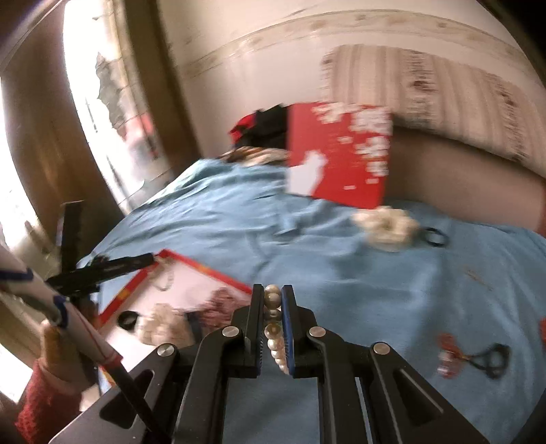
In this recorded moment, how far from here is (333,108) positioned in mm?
389

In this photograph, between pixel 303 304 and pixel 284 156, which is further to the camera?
pixel 284 156

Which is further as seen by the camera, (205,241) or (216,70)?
(216,70)

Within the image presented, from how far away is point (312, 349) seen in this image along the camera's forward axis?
73 mm

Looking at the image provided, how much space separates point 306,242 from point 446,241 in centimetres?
29.3

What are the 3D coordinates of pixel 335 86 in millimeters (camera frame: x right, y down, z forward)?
(166, -375, 410)

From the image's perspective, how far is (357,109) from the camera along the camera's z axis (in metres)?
0.360

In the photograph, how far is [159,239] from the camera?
1.581 feet

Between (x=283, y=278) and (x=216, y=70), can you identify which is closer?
(x=283, y=278)

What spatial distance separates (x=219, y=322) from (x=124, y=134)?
41.37 inches

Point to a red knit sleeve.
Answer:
(38, 406)

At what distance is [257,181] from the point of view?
599 millimetres

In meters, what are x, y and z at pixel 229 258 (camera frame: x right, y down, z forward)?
(-0.076, 0.043, 0.390)

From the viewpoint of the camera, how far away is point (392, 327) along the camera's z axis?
227 millimetres

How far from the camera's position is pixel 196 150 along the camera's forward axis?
3.826 ft

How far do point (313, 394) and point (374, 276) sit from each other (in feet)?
0.652

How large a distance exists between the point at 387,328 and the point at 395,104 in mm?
443

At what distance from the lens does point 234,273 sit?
1.183 feet
